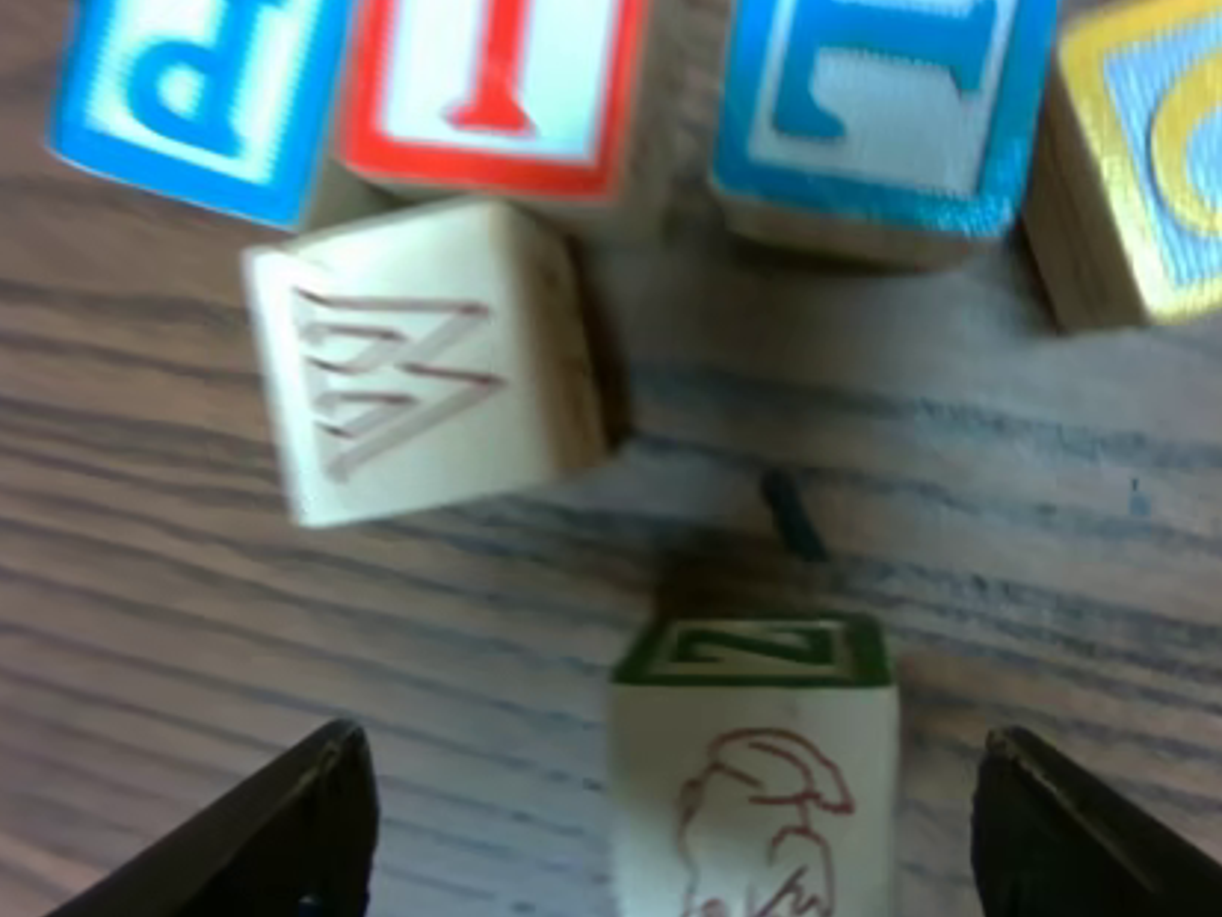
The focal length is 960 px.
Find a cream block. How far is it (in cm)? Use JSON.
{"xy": [418, 326], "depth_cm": 9.8}
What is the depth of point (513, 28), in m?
0.096
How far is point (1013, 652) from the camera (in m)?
0.121
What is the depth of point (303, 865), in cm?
7.8
